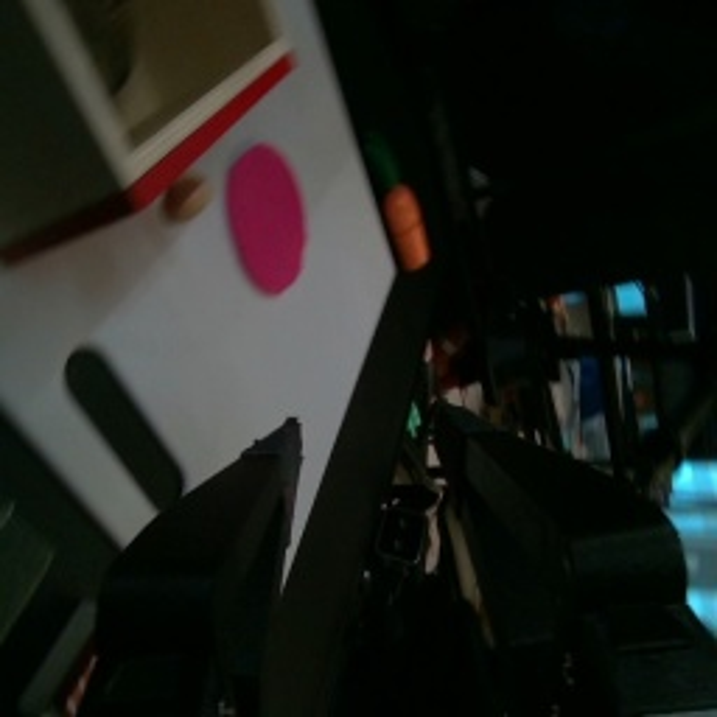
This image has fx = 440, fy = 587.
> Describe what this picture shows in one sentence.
A dim, tilted view past dark gripper fingers shows a white board with a slot in it, a pink oval, a red-edged box with a round knob, an orange carrot-shaped object and a cluttered background.
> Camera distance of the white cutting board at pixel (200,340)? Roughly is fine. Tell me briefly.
About 0.26 metres from the camera.
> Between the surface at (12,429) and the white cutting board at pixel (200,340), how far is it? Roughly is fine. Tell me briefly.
~0.10 metres
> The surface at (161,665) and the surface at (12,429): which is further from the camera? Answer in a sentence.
I think the surface at (12,429).
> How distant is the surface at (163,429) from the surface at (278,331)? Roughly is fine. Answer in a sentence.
The distance is about 0.11 metres.
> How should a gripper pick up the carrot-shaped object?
Gently, across its narrow middle.
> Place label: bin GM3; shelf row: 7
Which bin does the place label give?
Bin GM3
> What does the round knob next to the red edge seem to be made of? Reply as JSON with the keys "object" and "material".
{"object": "round knob", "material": "wood"}
